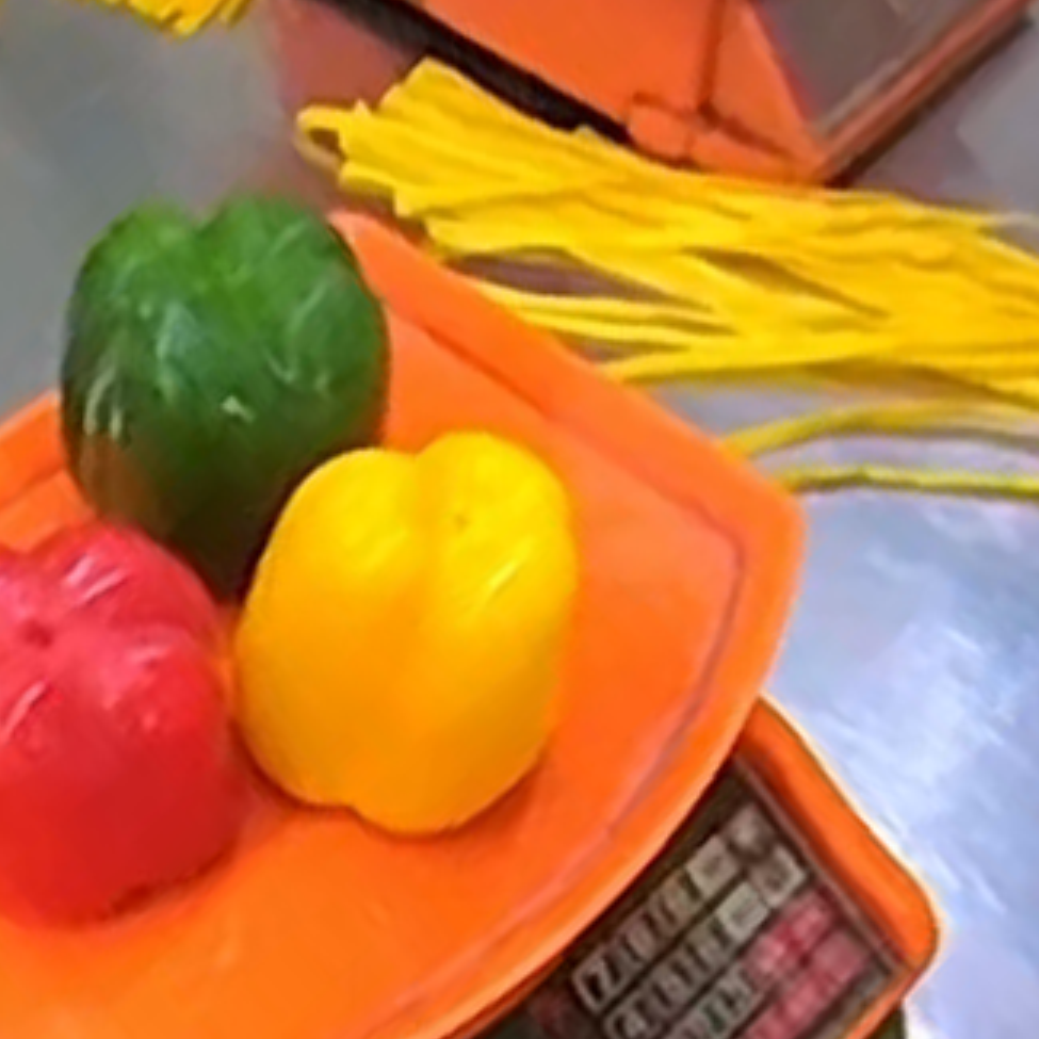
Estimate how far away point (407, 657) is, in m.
0.532
